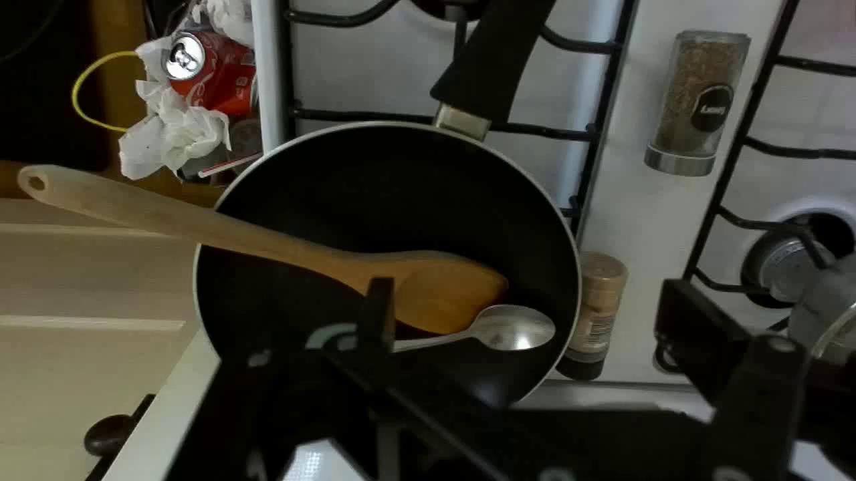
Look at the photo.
Verify: width of the round black label > 1cm? yes
Can you tell me which is farther away, the spice bottle @ x=604, y=271 or the round black label? spice bottle
